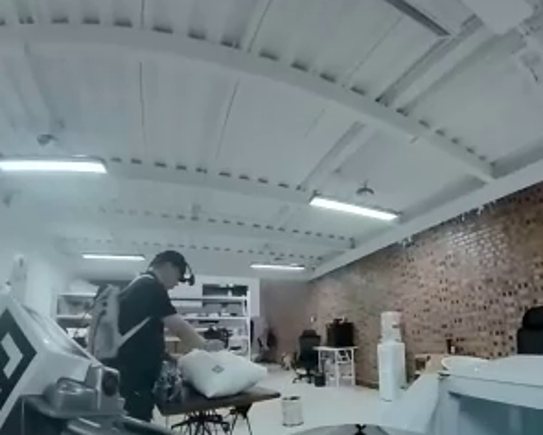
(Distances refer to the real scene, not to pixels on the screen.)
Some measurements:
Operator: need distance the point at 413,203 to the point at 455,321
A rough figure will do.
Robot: approx 190cm
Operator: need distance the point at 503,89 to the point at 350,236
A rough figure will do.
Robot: approx 387cm
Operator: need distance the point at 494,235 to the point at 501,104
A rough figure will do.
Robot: approx 144cm
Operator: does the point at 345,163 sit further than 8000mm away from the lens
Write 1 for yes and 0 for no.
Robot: 0
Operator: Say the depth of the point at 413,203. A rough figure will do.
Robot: I'd estimate 386cm.
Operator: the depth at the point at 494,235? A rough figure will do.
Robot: Roughly 248cm from the viewpoint.
